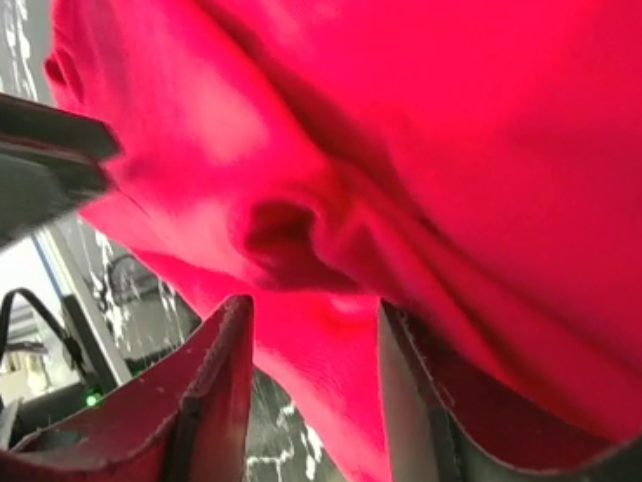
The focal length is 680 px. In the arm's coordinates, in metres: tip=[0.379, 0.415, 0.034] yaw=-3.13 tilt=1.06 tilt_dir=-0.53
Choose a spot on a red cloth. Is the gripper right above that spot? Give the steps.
Red cloth: pixel (501, 65)
Spot straight below the gripper: (335, 301)
Offset right in the image ≈ 0.038 m
Offset up in the image ≈ 0.058 m
Image right, in the arm's axes = (cos(yaw), sin(yaw)) = (cos(-3.13), sin(-3.13)) = (-1.000, -0.012)
Image up, in the arm's axes = (-sin(yaw), cos(yaw)) = (0.012, -1.000)
Move = offset right × image right + offset up × image up = 0.038 × (-1.000, -0.012) + 0.058 × (0.012, -1.000) = (-0.037, -0.058) m
New position = tip + move = (0.379, 0.415) + (-0.037, -0.058) = (0.342, 0.357) m
Length of the move = √((-0.037)² + (-0.058)²) = 0.069 m
Lined up (within 0.02 m)? 0.069 ≥ 0.02, so no
